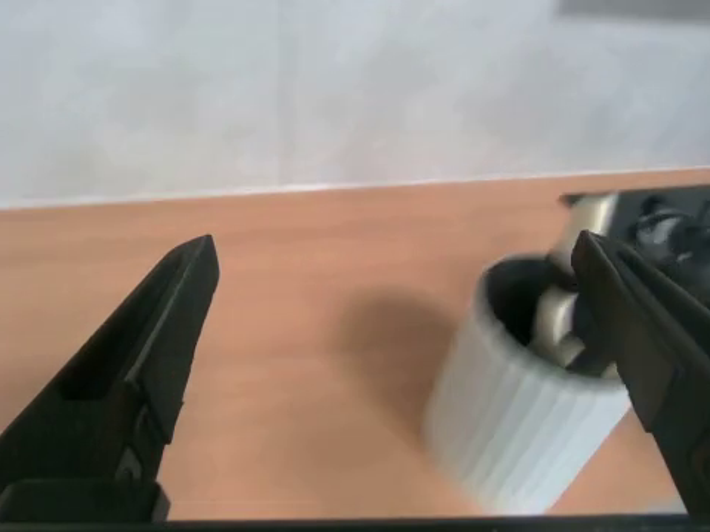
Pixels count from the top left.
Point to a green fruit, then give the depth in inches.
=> This image doesn't seem to have a green fruit in it.
Which is at a greater distance from the camera, the holder or the point at (129, 71)? Use a full sentence.
=> As for the holder and the point at (129, 71), the farther away is the point at (129, 71).
Looking at this photo, what's the depth of the point at (243, 481), in inches? Use a full sentence.
=> The distance between the lens and the point at (243, 481) is 17.5 inches.
